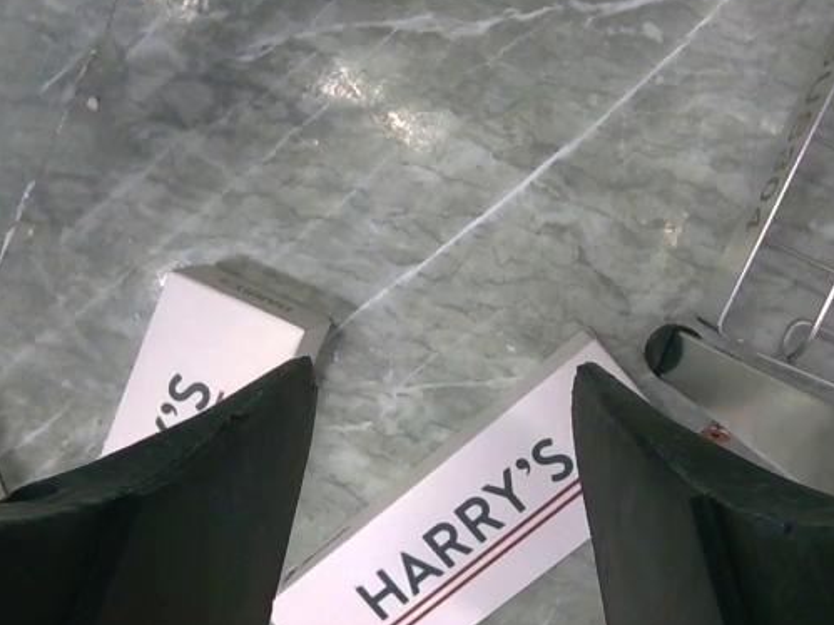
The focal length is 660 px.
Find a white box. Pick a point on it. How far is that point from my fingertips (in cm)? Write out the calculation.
Where the fingertips would meet: at (438, 377), depth: about 14.9 cm
White box: at (488, 512), depth: about 24.2 cm
Ahead = object depth - fingertip depth = 24.2 - 14.9 = 9.3 cm
Right of the fingertips: about 1.5 cm
Down from the fingertips: about 6.1 cm
Distance = sqrt(ahead^2 + right^2 + down^2) = sqrt(9.3^2 + 1.5^2 + 6.1^2) = 11.2 cm
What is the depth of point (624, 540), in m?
0.098
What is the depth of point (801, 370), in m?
0.254
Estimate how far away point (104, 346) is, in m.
0.283
